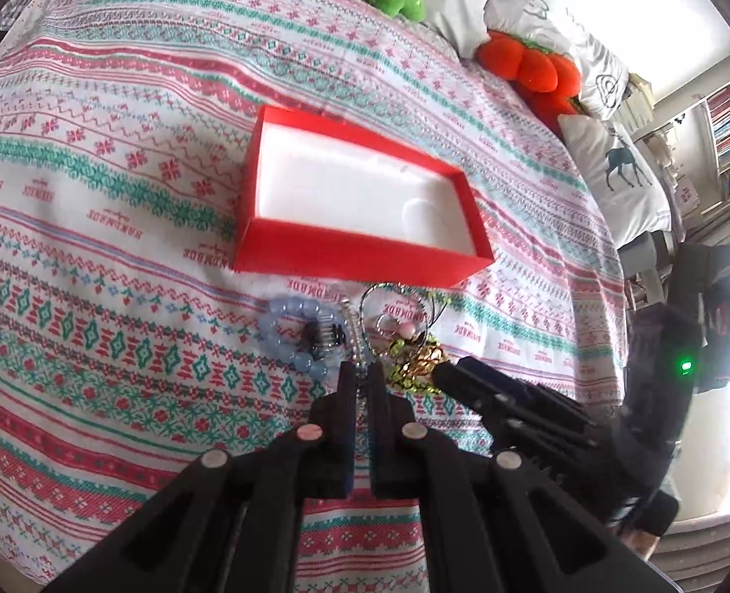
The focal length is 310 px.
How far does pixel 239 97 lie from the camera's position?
20.6 centimetres

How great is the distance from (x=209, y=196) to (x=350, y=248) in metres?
0.10

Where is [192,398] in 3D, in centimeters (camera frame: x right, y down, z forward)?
(-8.6, 5.2, 13.1)

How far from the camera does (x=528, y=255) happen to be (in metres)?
0.36

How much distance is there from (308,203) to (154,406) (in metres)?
0.14

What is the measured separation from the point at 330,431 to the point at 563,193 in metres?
0.55

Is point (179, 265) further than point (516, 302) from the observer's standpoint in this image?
No

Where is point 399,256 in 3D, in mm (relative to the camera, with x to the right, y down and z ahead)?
(21, -24, 185)

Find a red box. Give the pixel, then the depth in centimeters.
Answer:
[358,253], 17.5 centimeters

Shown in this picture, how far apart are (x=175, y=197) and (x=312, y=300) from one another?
114 millimetres

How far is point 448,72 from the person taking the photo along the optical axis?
37.1 cm

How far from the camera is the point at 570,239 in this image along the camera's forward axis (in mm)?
440

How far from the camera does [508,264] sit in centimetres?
32.8

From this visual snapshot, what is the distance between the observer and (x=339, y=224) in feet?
0.59

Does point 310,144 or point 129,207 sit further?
point 310,144

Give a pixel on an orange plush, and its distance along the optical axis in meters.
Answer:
(528,65), 0.535 meters

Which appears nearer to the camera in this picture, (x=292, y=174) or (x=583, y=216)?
(x=292, y=174)

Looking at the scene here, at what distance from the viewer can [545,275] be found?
376 mm

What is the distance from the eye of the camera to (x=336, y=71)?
0.842 feet

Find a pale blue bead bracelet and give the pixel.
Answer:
(293,338)

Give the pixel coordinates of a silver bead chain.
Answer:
[355,330]
